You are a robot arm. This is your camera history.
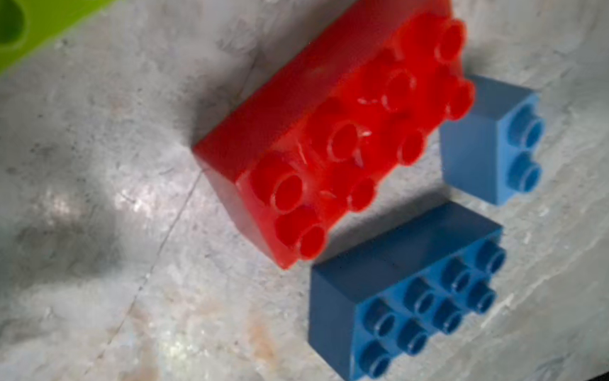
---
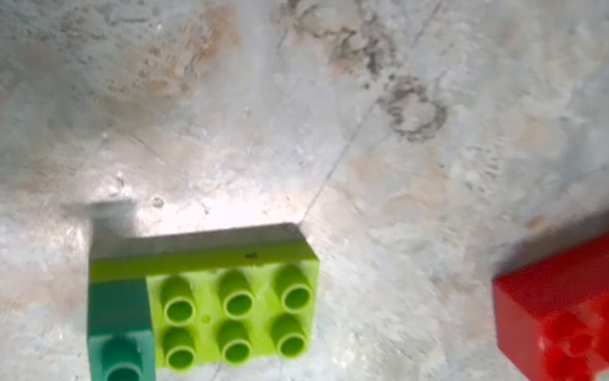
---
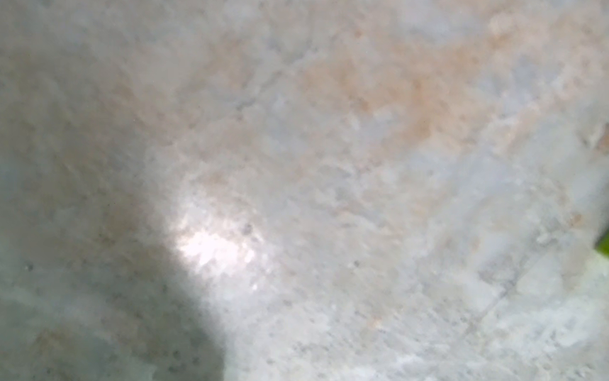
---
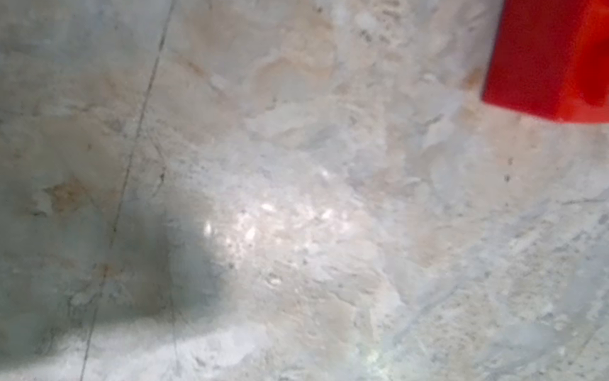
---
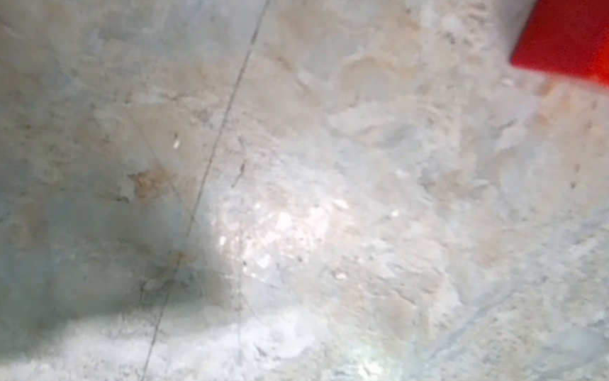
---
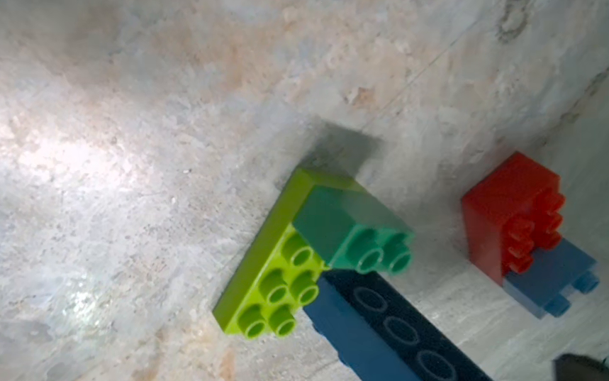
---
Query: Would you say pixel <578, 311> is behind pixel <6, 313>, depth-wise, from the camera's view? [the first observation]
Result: yes
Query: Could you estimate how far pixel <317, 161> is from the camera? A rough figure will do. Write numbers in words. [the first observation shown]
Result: one hundred twelve millimetres
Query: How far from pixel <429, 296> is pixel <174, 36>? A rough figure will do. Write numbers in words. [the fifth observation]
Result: ninety-one millimetres
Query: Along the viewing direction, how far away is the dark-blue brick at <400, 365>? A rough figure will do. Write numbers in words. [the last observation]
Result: one hundred seventy-six millimetres
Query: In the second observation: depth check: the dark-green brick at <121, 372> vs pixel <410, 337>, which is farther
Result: pixel <410, 337>
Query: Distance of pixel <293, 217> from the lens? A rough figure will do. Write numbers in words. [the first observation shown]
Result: one hundred twelve millimetres
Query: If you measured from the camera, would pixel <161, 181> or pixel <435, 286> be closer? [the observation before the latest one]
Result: pixel <161, 181>
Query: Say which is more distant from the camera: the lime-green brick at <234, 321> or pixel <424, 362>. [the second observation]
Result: pixel <424, 362>
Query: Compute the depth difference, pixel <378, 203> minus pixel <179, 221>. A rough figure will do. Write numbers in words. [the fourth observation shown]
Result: twenty millimetres
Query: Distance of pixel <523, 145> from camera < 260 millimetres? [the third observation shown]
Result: yes
